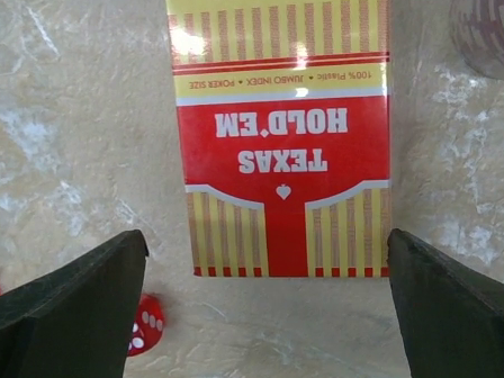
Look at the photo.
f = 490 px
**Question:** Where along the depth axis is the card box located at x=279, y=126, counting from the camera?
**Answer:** ~5.8in.

